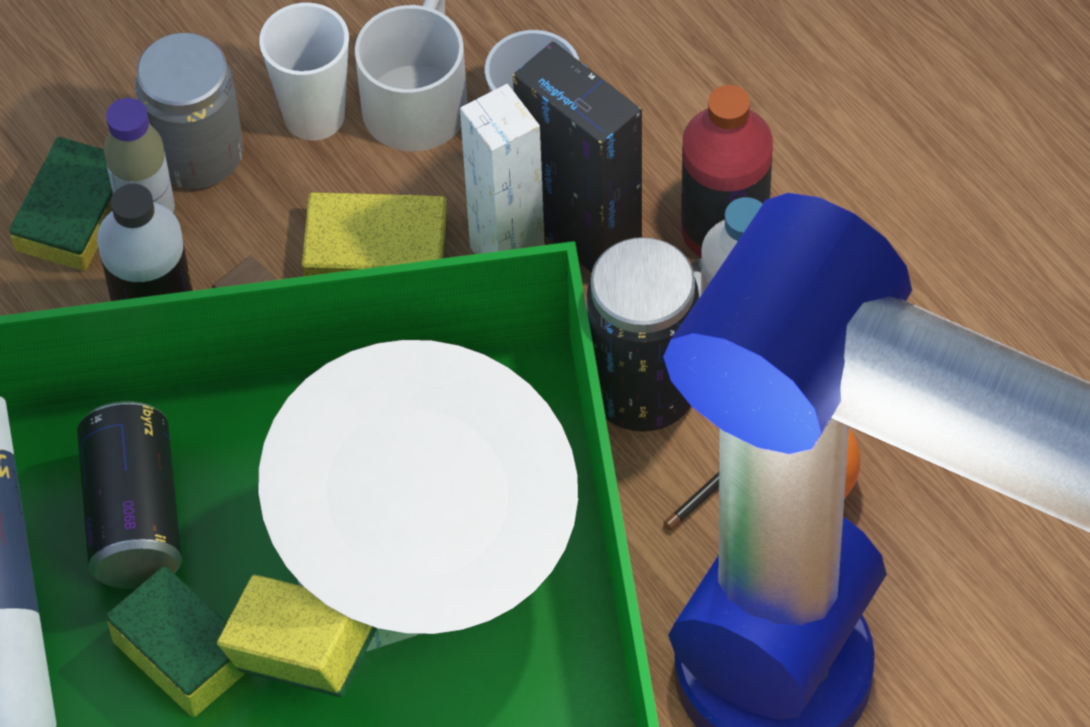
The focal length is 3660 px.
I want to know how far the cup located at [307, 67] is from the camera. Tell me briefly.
About 2.82 m from the camera.

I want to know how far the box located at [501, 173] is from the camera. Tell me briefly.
About 2.62 m from the camera.

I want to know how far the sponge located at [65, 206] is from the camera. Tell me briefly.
About 2.76 m from the camera.

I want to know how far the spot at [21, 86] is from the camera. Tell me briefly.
About 2.86 m from the camera.

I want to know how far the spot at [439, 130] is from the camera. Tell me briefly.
About 2.80 m from the camera.

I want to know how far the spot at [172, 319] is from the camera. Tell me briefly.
About 2.63 m from the camera.

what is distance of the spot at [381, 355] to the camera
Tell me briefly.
About 2.58 m from the camera.

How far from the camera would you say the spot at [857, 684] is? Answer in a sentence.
It's about 2.53 m away.

